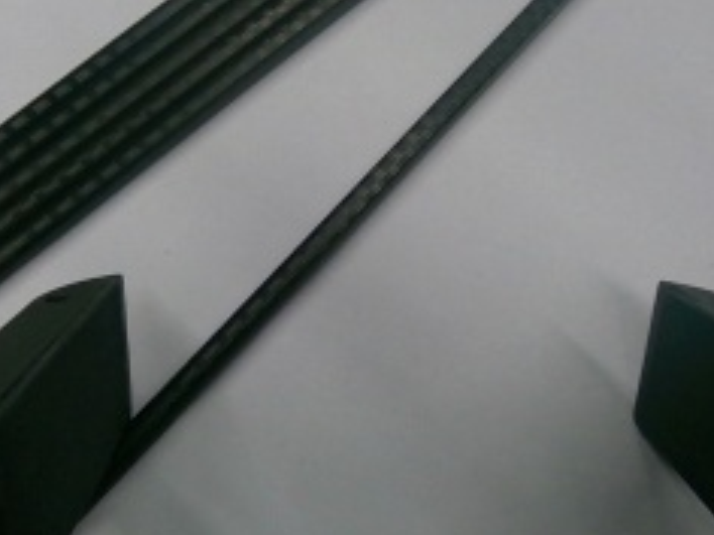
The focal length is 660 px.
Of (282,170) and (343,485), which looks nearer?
(343,485)

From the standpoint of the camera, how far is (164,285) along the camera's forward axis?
11.3 centimetres

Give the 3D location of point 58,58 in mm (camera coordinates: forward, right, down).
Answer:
(129, -60, -42)

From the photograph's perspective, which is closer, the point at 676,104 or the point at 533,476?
the point at 533,476

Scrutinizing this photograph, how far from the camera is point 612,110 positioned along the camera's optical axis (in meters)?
0.13

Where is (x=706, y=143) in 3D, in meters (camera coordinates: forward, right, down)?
(0.130, 0.067, -0.024)

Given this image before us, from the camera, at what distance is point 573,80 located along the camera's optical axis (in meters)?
0.14

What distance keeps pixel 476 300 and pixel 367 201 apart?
27 millimetres

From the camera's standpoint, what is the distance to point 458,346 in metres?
0.11

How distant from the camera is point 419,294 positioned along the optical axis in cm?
11.5

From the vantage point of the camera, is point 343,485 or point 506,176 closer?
point 343,485

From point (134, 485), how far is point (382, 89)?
0.281 ft

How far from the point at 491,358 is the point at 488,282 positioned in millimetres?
14

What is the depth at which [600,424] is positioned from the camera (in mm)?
108

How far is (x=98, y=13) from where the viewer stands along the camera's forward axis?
134 mm

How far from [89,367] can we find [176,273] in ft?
0.13

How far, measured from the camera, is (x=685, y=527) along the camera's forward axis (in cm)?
10.3
